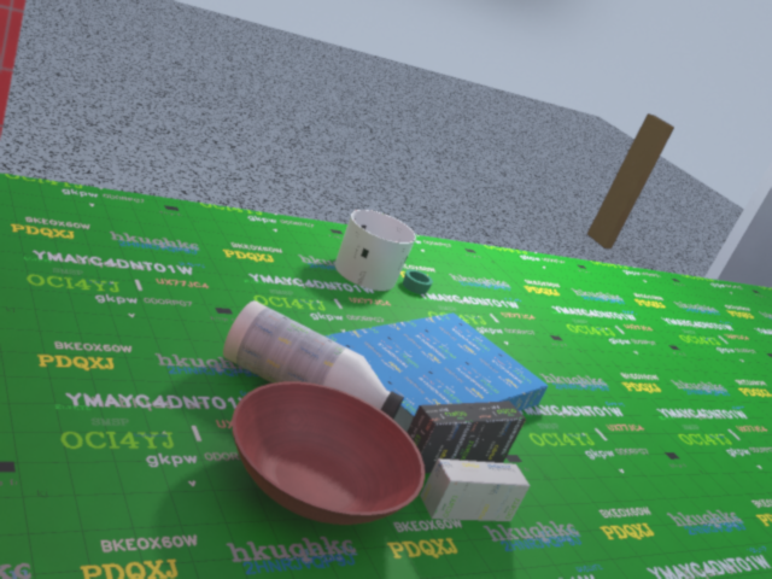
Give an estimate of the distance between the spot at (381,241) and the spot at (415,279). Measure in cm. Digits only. 11.8
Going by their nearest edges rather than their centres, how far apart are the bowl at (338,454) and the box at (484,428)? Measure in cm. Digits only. 2.1
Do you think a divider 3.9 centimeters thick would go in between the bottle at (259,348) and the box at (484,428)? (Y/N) N.
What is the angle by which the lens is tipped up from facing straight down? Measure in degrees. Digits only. 66
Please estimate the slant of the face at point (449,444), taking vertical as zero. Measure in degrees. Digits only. 0
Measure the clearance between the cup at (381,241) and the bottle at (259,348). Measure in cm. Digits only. 25.5
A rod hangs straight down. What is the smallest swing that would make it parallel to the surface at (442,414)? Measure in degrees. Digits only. 90
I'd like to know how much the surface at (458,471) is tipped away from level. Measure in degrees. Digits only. 0
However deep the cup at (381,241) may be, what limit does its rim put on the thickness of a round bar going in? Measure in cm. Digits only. 8.8
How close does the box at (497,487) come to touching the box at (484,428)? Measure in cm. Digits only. 2.8
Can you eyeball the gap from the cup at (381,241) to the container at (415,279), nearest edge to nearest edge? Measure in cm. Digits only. 1.0
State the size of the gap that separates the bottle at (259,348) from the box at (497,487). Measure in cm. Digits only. 7.3
